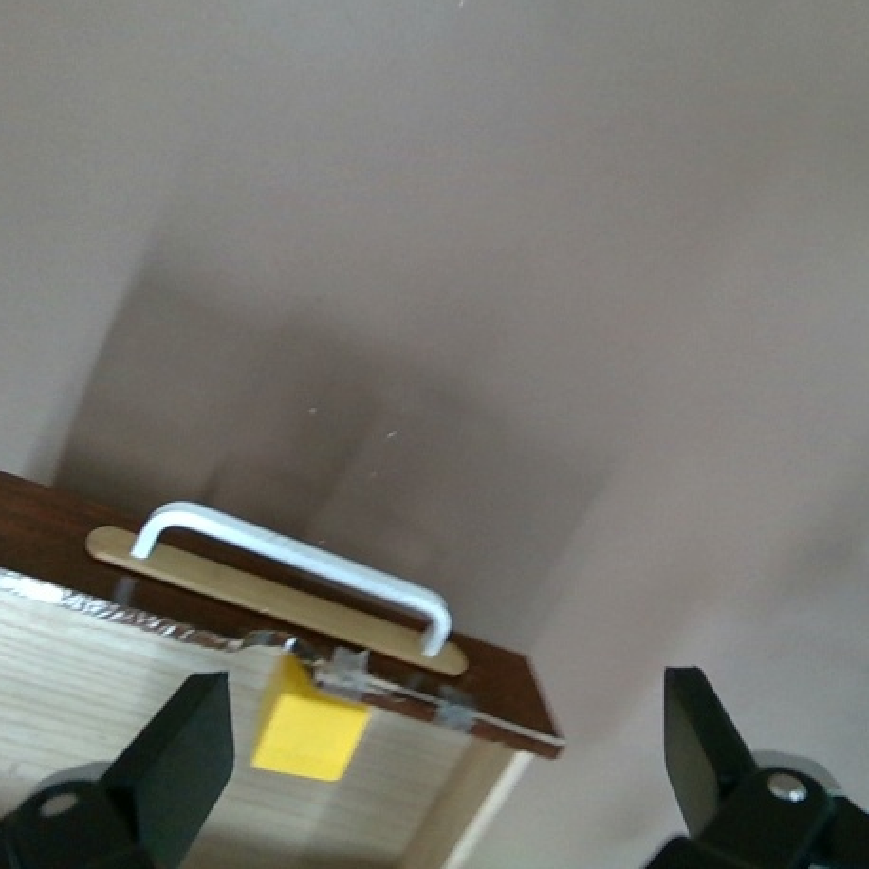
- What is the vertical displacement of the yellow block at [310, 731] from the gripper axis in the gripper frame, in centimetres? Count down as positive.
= +12.7
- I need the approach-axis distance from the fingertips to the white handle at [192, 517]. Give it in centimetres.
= 18.5
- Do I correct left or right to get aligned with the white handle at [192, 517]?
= left
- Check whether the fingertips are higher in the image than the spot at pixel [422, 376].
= no
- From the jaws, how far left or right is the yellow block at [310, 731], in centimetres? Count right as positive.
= -8.4
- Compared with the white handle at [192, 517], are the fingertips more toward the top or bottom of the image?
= bottom
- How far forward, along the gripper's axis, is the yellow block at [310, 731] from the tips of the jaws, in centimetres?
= 20.1
